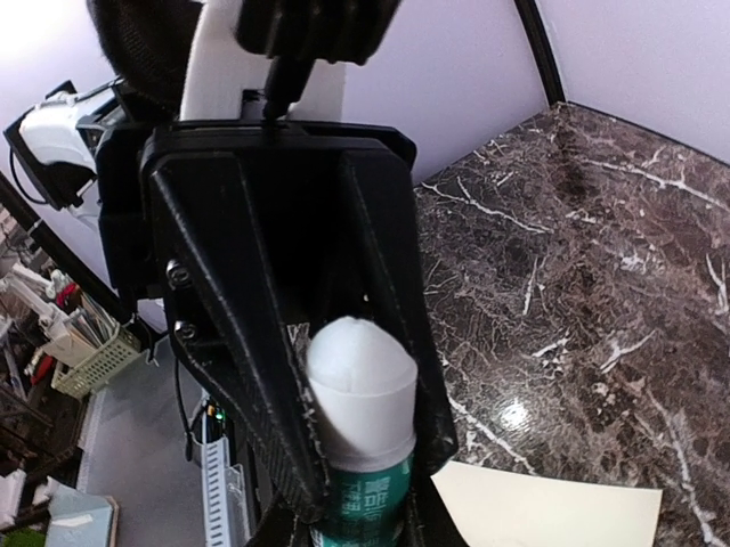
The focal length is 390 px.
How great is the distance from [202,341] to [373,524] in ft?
0.213

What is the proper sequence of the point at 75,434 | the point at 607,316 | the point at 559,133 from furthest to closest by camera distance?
the point at 75,434, the point at 559,133, the point at 607,316

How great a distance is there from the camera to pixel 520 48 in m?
0.646

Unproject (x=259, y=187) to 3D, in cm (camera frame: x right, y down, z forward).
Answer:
(-2.3, -2.1, 9.3)

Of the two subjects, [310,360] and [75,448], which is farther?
[75,448]

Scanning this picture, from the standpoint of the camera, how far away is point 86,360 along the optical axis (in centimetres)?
73.2

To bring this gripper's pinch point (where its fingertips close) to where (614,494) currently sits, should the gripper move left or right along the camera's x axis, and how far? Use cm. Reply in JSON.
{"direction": "right", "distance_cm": 20.5}

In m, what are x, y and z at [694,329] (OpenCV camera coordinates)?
(0.325, 0.053, 0.273)

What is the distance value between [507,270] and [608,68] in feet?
1.433

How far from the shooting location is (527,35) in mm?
634

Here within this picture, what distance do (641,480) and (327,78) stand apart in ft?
1.132

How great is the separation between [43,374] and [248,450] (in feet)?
8.970

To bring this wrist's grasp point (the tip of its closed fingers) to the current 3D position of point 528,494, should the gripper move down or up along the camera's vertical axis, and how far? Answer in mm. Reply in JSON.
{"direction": "down", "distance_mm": 131}

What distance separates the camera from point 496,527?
26.1 centimetres

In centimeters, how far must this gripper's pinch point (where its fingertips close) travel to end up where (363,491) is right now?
3.1

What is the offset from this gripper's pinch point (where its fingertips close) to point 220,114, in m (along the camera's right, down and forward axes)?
(-0.040, -0.099, 0.010)

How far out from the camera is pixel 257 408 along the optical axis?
0.066m

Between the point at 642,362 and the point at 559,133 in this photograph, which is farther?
the point at 559,133

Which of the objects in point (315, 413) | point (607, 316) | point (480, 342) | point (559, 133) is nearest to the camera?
point (315, 413)

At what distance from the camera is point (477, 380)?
1.223 ft

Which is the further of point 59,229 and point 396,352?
point 59,229

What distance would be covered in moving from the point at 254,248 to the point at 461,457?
1.068ft

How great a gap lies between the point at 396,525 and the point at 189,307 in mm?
73

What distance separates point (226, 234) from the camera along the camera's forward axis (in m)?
0.075

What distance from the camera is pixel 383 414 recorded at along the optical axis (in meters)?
0.062

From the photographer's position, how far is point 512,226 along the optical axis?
0.498 m

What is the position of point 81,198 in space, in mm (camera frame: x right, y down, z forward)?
(-311, -86, 366)
